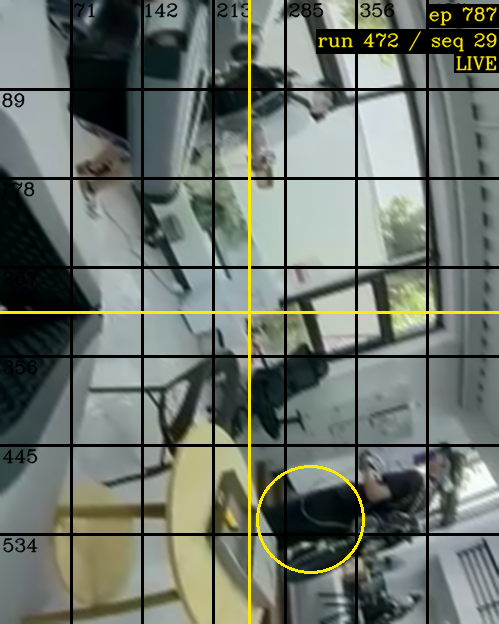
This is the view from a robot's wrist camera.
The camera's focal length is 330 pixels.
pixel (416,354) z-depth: 11.5 feet
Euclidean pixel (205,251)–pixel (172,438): 6.3 feet
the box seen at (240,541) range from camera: 2.7 feet
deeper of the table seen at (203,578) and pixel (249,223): pixel (249,223)
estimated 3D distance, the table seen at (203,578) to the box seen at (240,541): 0.8 feet
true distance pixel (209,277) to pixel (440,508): 21.6 feet
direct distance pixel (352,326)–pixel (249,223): 5.5 feet
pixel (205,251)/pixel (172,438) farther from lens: pixel (205,251)
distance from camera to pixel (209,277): 9.9 feet
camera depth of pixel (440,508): 18.4 feet
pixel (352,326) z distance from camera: 12.2 feet
